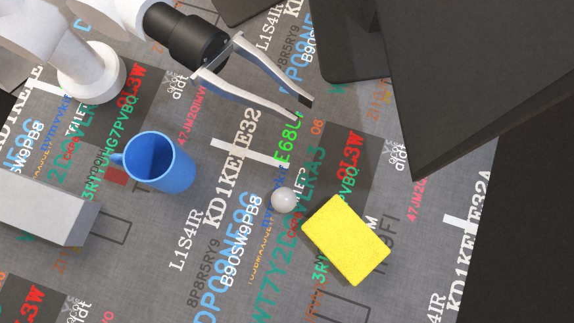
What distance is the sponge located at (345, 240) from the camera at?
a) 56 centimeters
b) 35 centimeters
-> a
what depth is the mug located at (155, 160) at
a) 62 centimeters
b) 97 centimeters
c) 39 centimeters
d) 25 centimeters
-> a
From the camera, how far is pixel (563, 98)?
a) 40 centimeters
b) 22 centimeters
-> b
